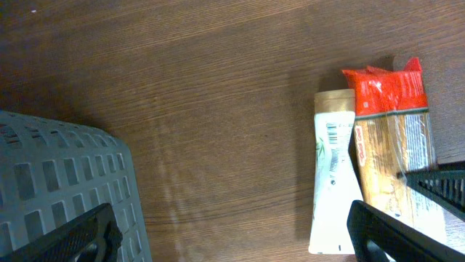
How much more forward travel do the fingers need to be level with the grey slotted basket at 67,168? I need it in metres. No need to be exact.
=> Close to 0.11 metres.
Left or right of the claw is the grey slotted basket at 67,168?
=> I'd say left.
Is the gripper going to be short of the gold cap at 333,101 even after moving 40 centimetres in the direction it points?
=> nope
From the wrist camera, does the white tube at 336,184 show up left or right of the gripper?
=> Right, judging by the image.
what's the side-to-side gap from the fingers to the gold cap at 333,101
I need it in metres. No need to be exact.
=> Best guess: 0.12 metres right.
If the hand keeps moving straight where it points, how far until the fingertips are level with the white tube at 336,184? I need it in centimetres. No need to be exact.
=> The white tube at 336,184 is 17 centimetres ahead.
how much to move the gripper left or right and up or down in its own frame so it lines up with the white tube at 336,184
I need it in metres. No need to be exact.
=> Go 0.13 metres right and 0.12 metres down.
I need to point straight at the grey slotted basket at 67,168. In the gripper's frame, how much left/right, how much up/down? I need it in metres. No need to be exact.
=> Go 0.15 metres left and 0.05 metres down.
